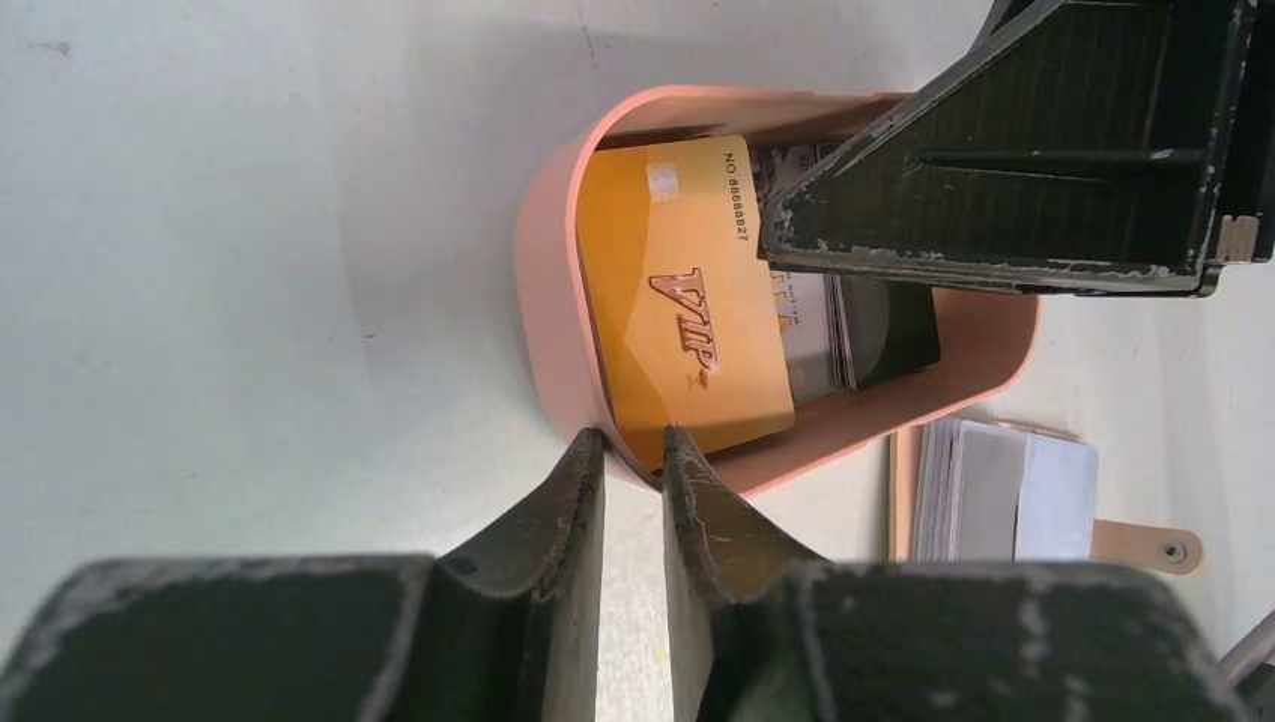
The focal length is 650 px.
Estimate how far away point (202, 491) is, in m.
0.14
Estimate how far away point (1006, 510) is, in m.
0.27
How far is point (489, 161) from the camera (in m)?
0.17
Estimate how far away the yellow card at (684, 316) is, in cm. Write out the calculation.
Actual span ≈ 8.6 cm
Edges: (654, 146), (709, 450)
Apparent span = √((709 − 654)² + (450 − 146)²) = 309 px
Distance from the camera = focal length × actual span ÷ apparent span = 650 × 8.6 ÷ 309 = 18.1 cm
